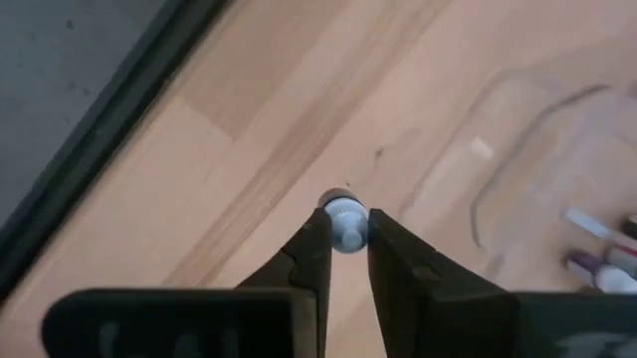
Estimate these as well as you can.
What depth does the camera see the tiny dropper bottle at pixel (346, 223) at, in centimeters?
Around 10.7 centimeters

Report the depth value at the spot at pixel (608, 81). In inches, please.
Around 8.2 inches

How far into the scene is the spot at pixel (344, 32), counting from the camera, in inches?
Around 7.5 inches

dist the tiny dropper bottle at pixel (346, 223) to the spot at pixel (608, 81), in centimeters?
Around 22.0 centimeters

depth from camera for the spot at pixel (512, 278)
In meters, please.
Around 0.236 meters

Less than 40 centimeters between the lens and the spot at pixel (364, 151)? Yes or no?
Yes

